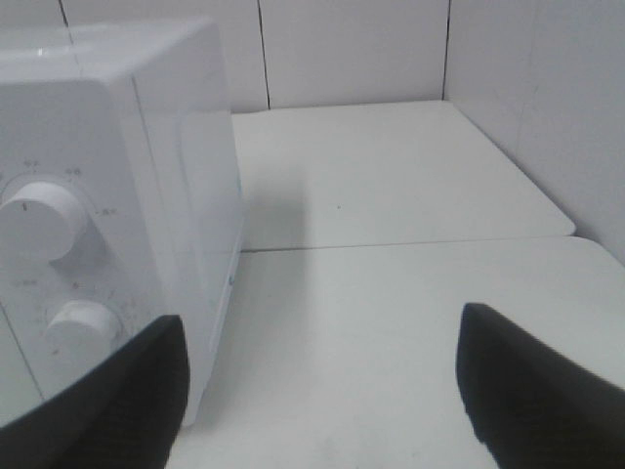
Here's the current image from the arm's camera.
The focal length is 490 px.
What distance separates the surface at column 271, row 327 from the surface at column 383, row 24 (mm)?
695mm
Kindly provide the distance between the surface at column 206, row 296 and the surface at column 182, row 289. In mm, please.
65mm
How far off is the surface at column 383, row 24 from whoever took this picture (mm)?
929mm
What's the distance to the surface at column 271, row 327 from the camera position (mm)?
438mm
